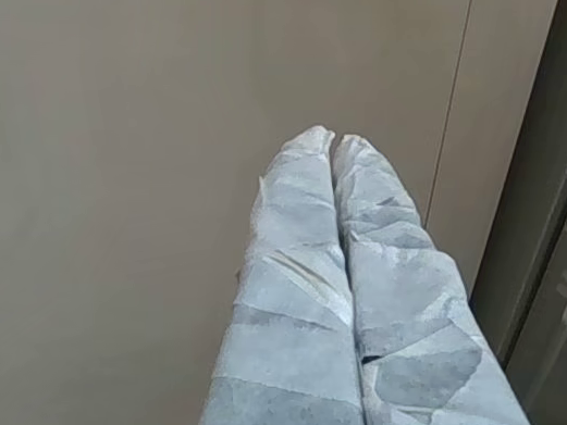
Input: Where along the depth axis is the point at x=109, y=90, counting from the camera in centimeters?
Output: 37.7
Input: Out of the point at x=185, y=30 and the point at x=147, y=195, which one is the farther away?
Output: point at x=147, y=195
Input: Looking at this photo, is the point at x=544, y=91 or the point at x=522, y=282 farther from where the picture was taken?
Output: point at x=522, y=282
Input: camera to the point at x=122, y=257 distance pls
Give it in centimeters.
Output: 46.8
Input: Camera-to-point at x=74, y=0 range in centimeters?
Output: 33.5
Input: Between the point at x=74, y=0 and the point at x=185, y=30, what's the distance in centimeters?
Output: 6.0
